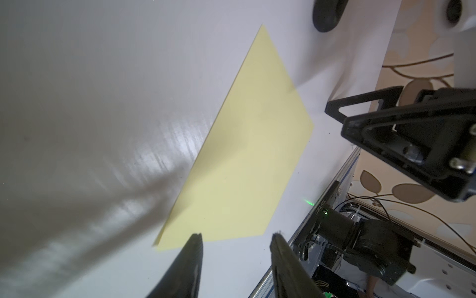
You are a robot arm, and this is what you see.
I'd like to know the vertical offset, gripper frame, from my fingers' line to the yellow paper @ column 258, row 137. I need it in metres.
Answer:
Seen from the wrist camera, the yellow paper sits off the gripper axis vertically, at 0.034 m up.
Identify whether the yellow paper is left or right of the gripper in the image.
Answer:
Aligning the TCP with the yellow paper requires a shift to the right.
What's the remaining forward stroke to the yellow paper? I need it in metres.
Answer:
The approach-axis offset between the TCP and the yellow paper is 0.064 m.
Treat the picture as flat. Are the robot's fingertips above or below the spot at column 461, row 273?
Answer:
In the picture, the robot's fingertips are above the spot at column 461, row 273.
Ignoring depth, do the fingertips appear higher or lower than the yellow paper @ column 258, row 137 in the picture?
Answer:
The fingertips are lower in the picture.
